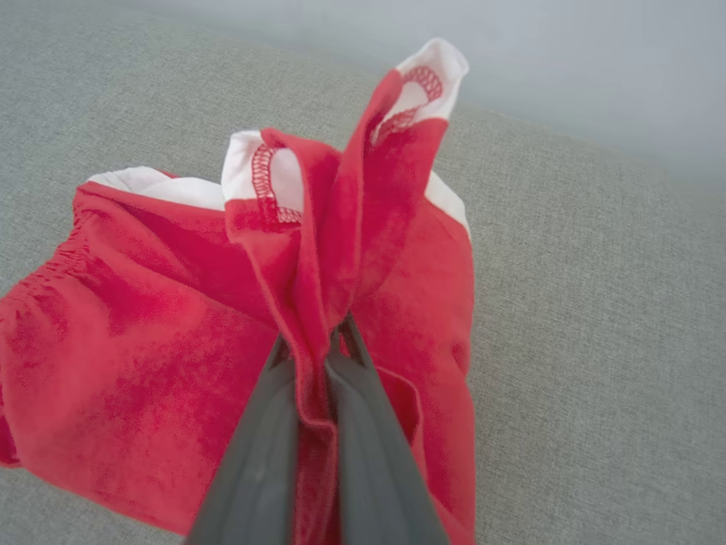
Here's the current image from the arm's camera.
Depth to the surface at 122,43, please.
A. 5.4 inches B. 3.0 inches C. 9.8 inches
C.
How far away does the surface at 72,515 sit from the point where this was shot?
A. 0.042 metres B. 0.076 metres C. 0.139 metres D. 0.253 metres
C.
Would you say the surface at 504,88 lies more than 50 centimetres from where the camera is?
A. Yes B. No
B.
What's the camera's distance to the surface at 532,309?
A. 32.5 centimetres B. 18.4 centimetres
B.
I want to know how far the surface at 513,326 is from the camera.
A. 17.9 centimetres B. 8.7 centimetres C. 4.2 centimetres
A.
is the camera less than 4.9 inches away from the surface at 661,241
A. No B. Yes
A.
